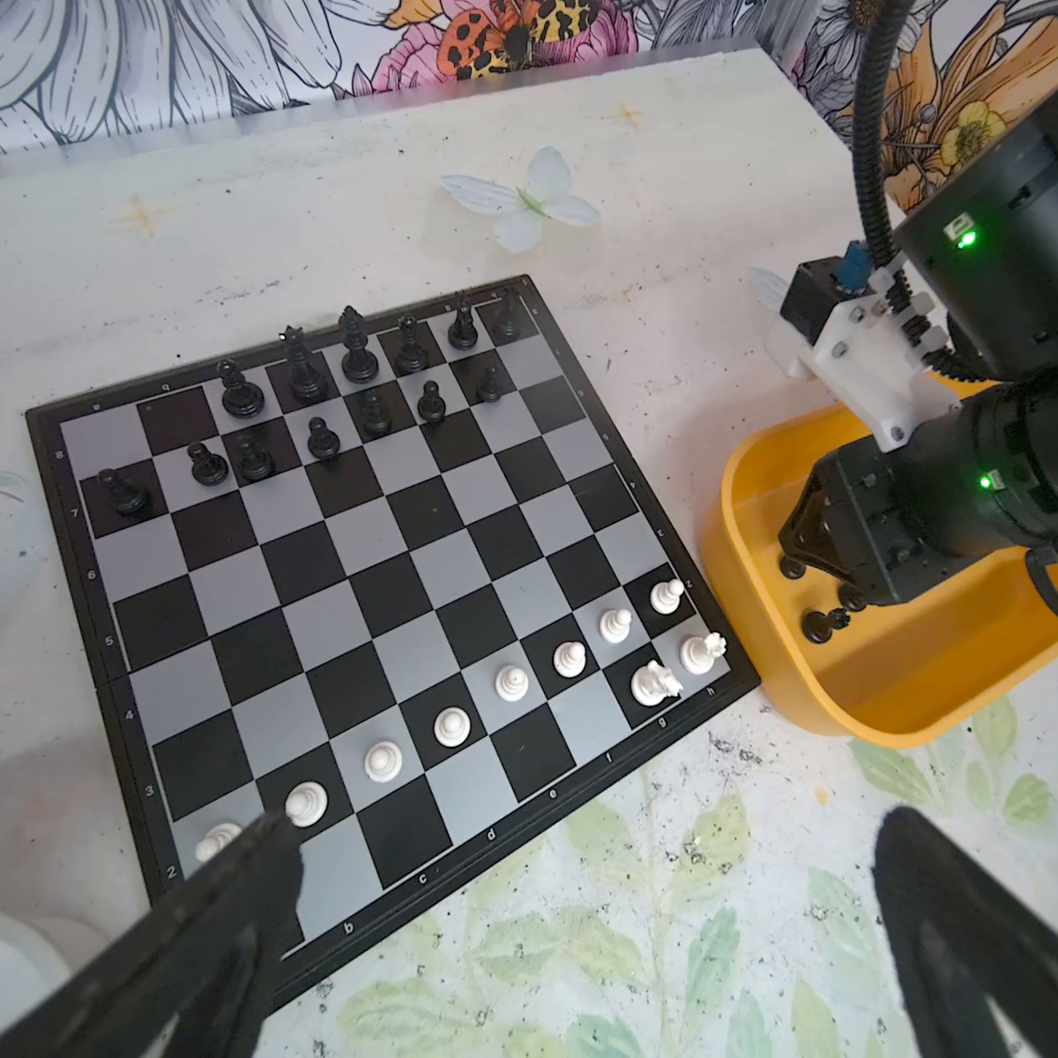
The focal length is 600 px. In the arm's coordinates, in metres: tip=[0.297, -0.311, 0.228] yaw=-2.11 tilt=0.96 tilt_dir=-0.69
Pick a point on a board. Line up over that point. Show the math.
Board: pixel (353, 587)
Going straight down, the gripper lands at: (495, 845)
Offset right in the picture ≈ -0.076 m
Offset up in the picture ≈ 0.108 m
Picture right, in the arm's axes = (cos(yaw), sin(yaw)) = (cos(-2.11), sin(-2.11)) = (-0.513, -0.858)
Picture up, in the arm's axes = (-sin(yaw), cos(yaw)) = (0.858, -0.513)
Move = offset right · picture right + offset up · picture up = -0.076 · (-0.513, -0.858) + 0.108 · (0.858, -0.513) = (0.132, 0.010) m
Target = tip + move = (0.297, -0.311) + (0.132, 0.010) = (0.429, -0.301) m
Distance to move = √(0.132² + 0.010²) = 0.132 m
Lined up already (within 0.02 m)? 0.132 ≥ 0.02, so no
